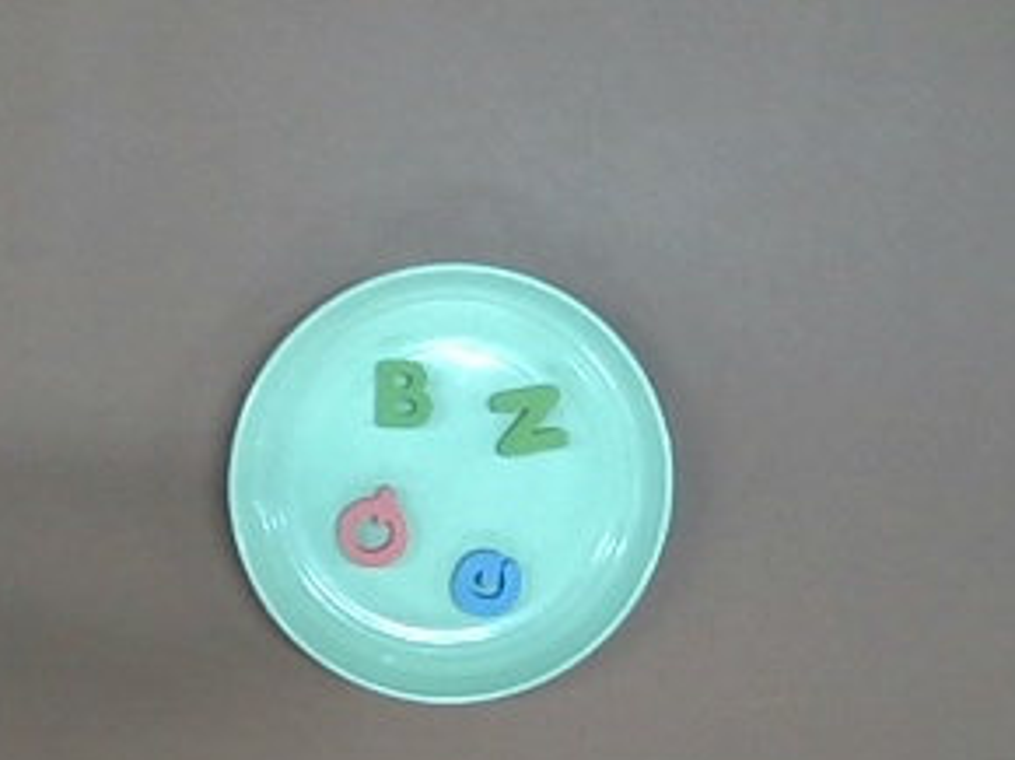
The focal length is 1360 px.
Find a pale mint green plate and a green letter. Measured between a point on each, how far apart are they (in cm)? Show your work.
Pale mint green plate: at (453, 457), depth ≈ 62.5 cm
Green letter: at (537, 397), depth ≈ 62.1 cm
Offset across the image ≈ 4.7 cm
Depth offset = 62.5 − 62.1 = 0.4 cm
Total distance = √(offset across the image² + depth offset²) = √(4.7² + 0.4²) = 4.7 cm
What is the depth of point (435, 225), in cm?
61.2
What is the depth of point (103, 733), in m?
0.645
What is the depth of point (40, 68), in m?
0.596
